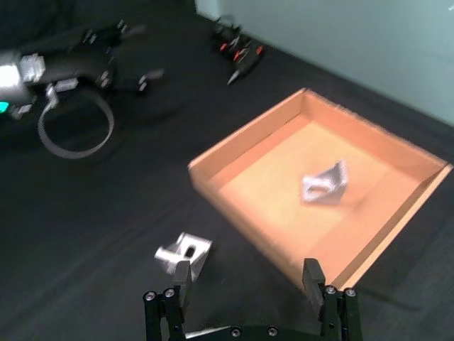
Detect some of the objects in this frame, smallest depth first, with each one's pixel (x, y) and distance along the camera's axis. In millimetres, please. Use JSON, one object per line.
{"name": "silver metal bracket", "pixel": [193, 249], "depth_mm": 293}
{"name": "silver metal bracket", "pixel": [328, 187], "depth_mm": 321}
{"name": "cardboard box", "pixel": [253, 175], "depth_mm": 349}
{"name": "black red tool", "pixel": [228, 38], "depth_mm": 512}

